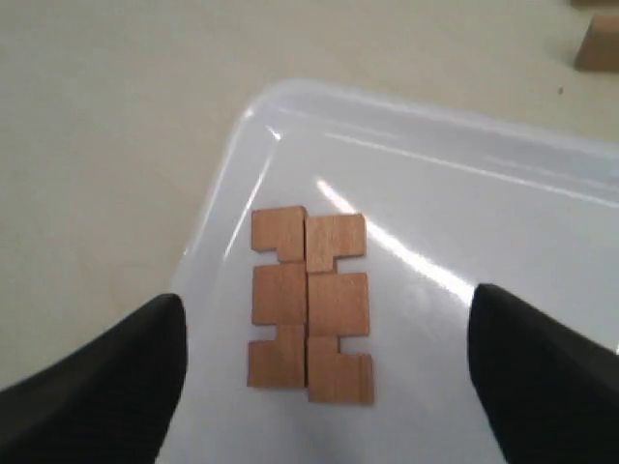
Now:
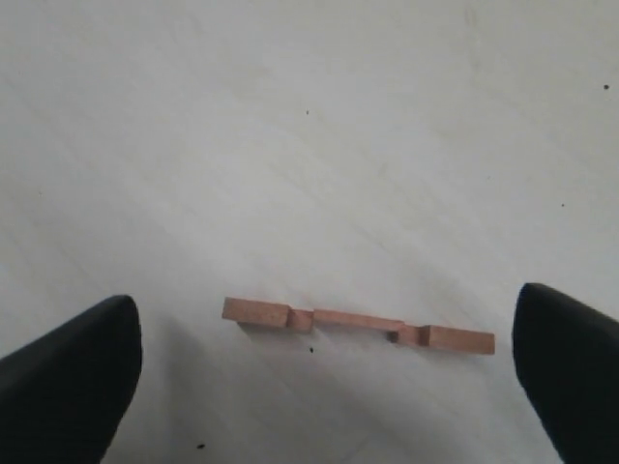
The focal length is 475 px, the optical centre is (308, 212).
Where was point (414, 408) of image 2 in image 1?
out of view
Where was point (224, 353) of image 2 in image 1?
[570, 30]
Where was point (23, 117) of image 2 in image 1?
out of view
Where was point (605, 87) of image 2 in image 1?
out of view
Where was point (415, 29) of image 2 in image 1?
out of view
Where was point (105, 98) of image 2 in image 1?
out of view
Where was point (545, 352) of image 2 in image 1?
on the gripper
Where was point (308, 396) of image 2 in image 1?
out of view
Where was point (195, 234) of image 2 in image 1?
out of view
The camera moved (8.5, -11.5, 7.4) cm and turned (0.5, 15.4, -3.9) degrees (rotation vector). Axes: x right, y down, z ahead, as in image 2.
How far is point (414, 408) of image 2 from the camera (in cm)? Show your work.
Match in image 1: out of view, so can't triangulate
Estimated depth ≈ 14.9 cm
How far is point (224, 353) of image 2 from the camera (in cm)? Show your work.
Match in image 1: (570, 30)
Lens distortion: small
Corrected for the turn = (570, 30) rotated by (-0.5, -15.4, 3.9) degrees = (431, 65)
Disparity in y = 65 - 353 = -288 px
Pixels from centre = 65 - 212 = -147 px
Depth = (focal length * move down - pixels from centre * move ahead) / disparity = (475 * (-11.5) - (-147) * 7.4) / (-288) = (-5462.5 - (-1087.8)) / (-288) = -4374.7 / (-288) = 15.2 cm
